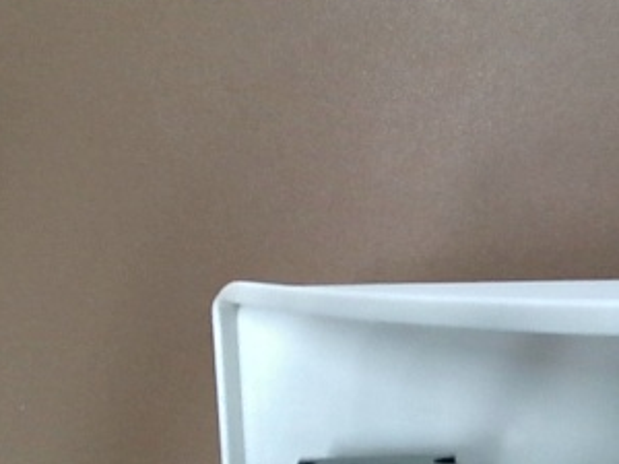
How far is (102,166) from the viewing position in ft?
0.89

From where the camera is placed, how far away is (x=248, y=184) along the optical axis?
0.26 m

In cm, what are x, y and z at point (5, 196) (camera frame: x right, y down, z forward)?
(-9.9, -1.1, 28.2)

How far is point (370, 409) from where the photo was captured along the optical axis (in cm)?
18.7

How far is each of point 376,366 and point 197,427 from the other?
0.10 m

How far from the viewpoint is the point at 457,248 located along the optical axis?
0.789ft

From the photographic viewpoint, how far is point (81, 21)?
27.1 cm

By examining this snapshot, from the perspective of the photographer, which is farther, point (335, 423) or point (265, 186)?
point (265, 186)

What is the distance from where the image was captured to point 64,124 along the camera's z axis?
27.5 cm

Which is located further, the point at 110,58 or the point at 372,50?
the point at 110,58

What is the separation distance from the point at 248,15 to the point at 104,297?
0.10m

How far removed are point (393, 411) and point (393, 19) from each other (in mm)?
120

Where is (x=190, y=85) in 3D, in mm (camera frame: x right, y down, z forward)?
(-36, -46, 262)

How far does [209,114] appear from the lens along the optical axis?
26.1 centimetres

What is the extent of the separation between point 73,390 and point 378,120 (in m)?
0.14

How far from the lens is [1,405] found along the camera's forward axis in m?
0.29

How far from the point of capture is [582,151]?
0.748ft

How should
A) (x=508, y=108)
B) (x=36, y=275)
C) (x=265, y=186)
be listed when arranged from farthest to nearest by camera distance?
(x=36, y=275), (x=265, y=186), (x=508, y=108)

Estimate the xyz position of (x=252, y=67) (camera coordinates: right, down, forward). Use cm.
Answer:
(-1.7, -5.1, 25.6)

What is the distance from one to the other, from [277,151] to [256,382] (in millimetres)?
94

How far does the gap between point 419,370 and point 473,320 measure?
18mm

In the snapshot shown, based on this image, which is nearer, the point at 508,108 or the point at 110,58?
the point at 508,108

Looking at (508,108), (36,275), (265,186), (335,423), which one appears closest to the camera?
(335,423)
